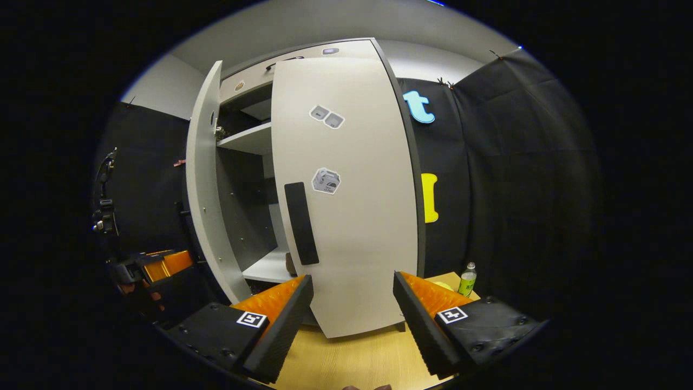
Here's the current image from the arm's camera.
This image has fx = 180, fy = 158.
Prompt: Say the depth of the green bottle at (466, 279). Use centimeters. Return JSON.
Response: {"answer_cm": 49.4}

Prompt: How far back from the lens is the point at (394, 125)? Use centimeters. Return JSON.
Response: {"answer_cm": 31.5}

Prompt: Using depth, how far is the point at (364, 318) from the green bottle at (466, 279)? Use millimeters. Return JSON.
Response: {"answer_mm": 446}

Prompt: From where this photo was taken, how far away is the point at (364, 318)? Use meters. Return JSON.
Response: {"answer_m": 0.356}

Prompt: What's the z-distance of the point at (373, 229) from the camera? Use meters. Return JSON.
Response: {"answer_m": 0.331}

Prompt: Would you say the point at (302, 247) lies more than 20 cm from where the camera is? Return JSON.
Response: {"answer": true}

